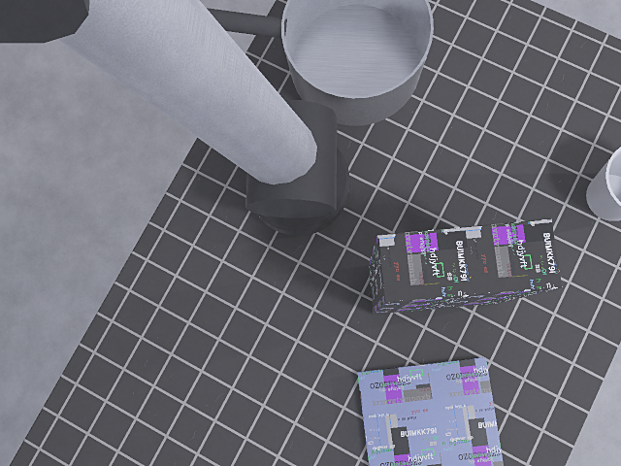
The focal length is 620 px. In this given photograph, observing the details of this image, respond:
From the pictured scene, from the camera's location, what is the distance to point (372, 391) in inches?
27.66

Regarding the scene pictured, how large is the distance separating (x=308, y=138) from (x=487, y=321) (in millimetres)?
314

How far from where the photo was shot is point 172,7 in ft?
1.12

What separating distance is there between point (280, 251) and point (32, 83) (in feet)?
4.20

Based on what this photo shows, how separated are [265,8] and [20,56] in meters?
0.69

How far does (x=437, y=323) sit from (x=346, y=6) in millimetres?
416

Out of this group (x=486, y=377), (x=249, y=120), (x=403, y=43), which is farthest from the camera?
(x=403, y=43)

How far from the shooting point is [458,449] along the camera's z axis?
0.69 metres

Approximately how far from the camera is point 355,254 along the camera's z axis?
74.3 centimetres

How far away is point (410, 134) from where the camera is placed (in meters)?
0.77

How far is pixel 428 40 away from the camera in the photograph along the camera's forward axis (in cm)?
69.7

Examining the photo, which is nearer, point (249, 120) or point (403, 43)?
point (249, 120)

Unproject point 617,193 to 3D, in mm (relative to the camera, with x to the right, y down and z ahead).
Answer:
(365, -47, 735)

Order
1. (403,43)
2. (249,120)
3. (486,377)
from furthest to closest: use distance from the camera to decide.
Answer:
(403,43) > (486,377) > (249,120)

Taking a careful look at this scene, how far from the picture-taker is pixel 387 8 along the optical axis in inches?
30.80

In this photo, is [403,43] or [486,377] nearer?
[486,377]

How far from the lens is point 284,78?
0.79 metres

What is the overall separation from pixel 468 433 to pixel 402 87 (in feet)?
1.28

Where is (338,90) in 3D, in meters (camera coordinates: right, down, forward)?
(0.035, -0.178, 0.776)

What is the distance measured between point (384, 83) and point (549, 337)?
0.36m

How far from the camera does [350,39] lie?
78.7cm

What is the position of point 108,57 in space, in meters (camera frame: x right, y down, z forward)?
(-0.111, -0.096, 0.340)
